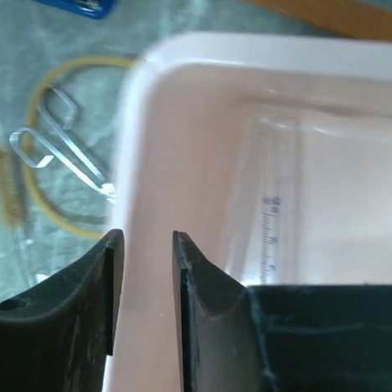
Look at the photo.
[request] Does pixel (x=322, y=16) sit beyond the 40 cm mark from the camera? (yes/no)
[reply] No.
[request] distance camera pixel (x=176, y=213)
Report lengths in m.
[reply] 0.203
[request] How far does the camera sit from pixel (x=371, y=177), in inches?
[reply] 10.0
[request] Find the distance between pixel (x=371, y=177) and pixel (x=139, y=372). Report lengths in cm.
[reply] 19.4
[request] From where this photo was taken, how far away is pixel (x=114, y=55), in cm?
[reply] 30.1
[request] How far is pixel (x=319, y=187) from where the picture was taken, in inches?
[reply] 10.4
